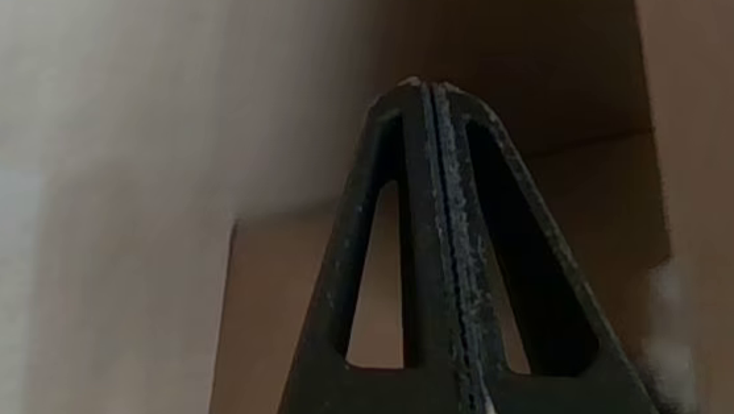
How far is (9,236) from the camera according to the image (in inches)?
7.66

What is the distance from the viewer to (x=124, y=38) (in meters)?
0.200

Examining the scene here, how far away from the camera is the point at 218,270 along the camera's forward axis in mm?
253

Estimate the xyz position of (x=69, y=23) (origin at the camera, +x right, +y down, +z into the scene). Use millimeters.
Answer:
(-67, -41, 188)

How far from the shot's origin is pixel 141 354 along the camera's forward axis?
241 millimetres

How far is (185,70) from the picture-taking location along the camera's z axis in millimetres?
217

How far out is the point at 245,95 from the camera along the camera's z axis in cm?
23.7

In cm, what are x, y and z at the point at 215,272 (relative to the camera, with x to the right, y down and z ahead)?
(-4.5, 1.9, 25.2)

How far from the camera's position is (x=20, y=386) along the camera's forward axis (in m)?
0.212

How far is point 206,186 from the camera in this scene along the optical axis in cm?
23.7

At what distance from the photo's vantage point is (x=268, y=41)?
0.777 feet
